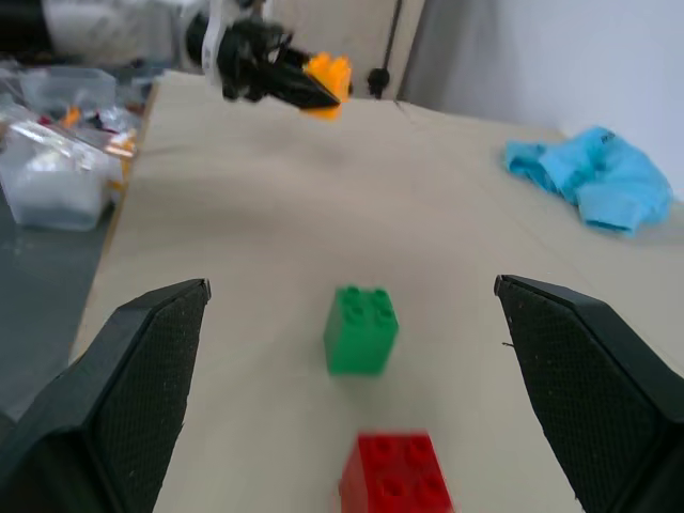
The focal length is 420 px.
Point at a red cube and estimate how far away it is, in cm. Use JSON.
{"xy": [392, 475], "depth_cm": 15.6}
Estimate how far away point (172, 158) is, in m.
0.410
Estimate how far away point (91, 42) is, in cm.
31.2
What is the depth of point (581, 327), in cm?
7.2
